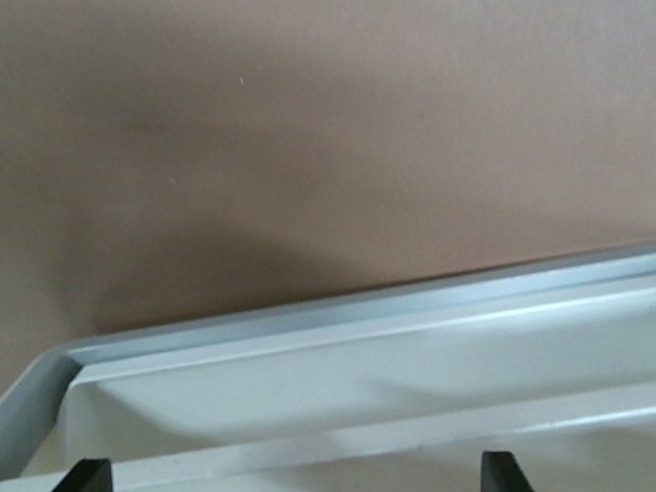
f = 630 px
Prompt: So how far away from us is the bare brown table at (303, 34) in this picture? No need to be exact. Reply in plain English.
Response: 22 cm from the camera.

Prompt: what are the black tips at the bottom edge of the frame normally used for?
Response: gripping and picking up objects

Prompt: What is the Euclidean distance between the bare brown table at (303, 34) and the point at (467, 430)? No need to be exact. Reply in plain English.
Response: approx 14 cm

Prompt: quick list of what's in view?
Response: brown surface, white object with grey rim, two black gripper tips

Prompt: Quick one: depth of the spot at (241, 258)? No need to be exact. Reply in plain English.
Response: The camera is 26 cm from the spot at (241, 258).

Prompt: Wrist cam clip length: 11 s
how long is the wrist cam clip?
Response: 11 s

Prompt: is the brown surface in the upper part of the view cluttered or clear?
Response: It's clear, with nothing sitting on it apart from a few tiny specks.

